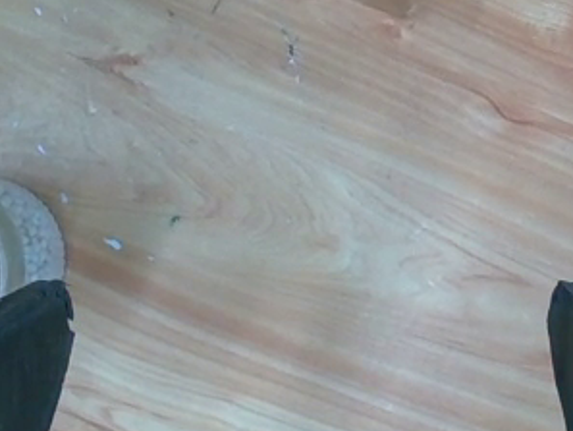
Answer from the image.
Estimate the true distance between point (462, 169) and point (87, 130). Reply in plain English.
About 0.152 meters apart.

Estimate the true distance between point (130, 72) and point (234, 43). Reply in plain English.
About 0.043 meters apart.

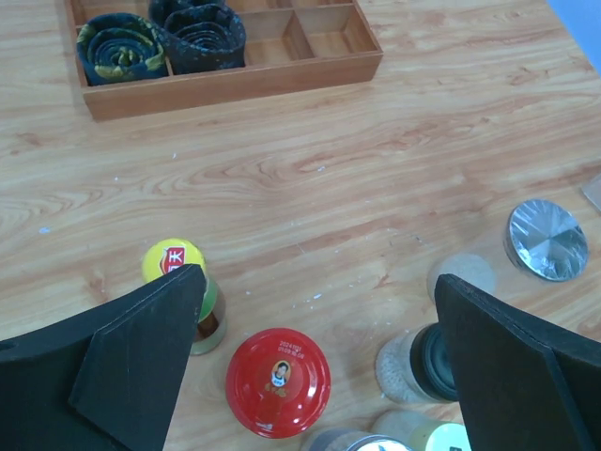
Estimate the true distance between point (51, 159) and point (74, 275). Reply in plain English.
About 0.131 meters apart.

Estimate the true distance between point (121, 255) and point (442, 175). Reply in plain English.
About 0.379 meters apart.

